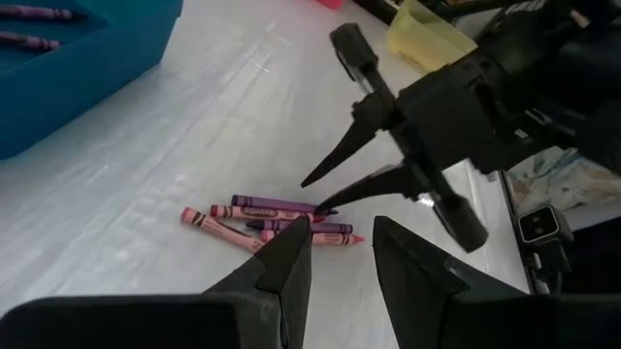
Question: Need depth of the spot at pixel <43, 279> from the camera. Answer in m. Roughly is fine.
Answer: 0.16 metres

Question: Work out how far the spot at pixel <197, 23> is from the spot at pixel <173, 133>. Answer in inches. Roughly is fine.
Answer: 7 inches

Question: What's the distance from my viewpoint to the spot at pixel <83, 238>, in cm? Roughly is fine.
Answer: 17 centimetres

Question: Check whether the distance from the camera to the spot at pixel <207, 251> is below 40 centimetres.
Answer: yes

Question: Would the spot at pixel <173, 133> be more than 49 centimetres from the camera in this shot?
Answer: no

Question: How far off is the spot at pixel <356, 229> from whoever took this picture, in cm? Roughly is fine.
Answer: 28 centimetres

